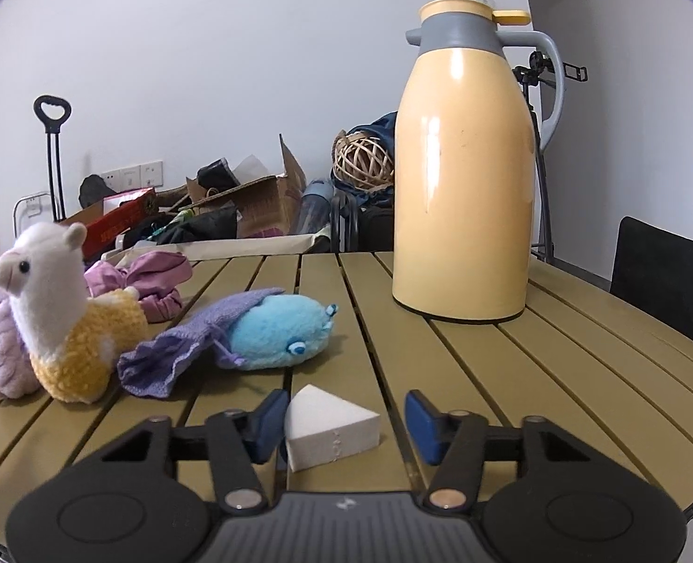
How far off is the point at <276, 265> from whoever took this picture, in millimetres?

Around 509 millimetres.

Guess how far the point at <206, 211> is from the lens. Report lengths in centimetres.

73.5 centimetres from the camera.

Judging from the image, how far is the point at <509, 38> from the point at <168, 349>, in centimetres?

About 38.7 centimetres.

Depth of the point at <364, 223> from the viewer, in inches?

Depth: 23.3 inches.

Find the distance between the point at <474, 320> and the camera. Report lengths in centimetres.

Its depth is about 29.3 centimetres.

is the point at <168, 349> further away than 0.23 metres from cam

No.

